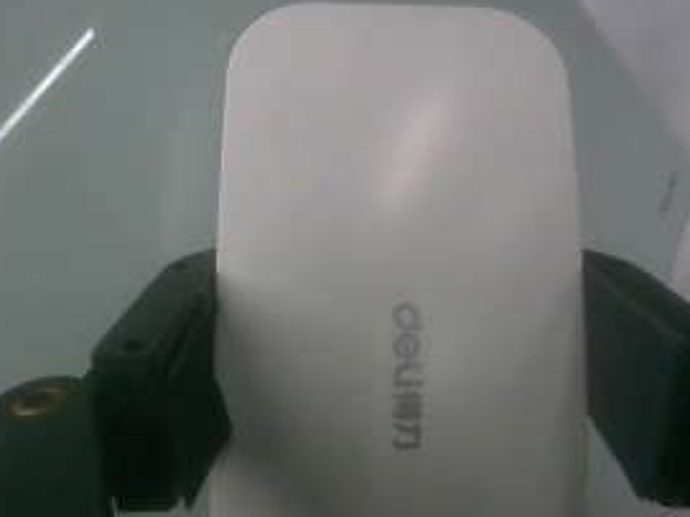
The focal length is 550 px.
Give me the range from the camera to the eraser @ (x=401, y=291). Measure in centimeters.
8.5
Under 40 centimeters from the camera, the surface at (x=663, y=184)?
Yes
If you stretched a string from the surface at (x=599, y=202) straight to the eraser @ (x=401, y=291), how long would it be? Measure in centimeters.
12.6
